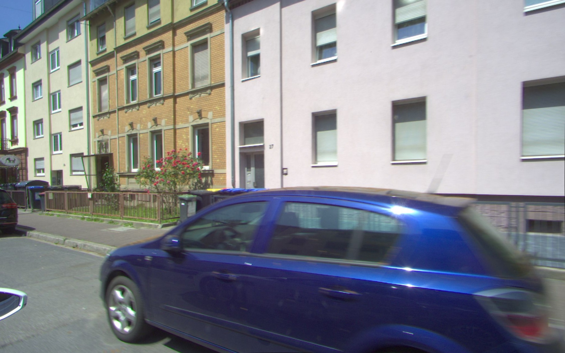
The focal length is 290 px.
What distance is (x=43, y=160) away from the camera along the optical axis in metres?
21.6

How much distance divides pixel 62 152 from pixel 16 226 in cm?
1330

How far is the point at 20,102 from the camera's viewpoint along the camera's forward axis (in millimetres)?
23493

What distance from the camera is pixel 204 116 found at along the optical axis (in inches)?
475

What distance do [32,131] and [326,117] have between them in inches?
967

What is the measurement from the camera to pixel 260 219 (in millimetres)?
3639

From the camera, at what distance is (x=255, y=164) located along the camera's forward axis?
10.8 metres

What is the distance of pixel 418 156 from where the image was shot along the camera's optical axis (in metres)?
7.92

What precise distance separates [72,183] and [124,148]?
661 cm

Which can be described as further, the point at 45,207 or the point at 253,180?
the point at 45,207

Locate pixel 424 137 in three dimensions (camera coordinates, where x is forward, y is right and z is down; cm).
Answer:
(783, 384, -116)

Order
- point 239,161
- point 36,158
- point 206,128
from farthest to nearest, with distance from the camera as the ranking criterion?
point 36,158, point 206,128, point 239,161

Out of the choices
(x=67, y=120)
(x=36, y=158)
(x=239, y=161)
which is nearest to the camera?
(x=239, y=161)

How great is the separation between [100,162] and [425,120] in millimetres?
17046

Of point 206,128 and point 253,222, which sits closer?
point 253,222

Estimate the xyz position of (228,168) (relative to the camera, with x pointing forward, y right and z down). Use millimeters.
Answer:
(11156, -2100, -475)

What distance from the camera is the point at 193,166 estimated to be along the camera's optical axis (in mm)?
9800

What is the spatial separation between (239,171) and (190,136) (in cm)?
318

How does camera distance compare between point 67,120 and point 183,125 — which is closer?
point 183,125

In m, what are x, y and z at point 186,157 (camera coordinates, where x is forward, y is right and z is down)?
(11.22, -3.73, -0.92)

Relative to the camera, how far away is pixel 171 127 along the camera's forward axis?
12995mm

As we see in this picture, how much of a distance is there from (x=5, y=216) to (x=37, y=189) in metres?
6.88

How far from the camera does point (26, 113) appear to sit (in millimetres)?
22715
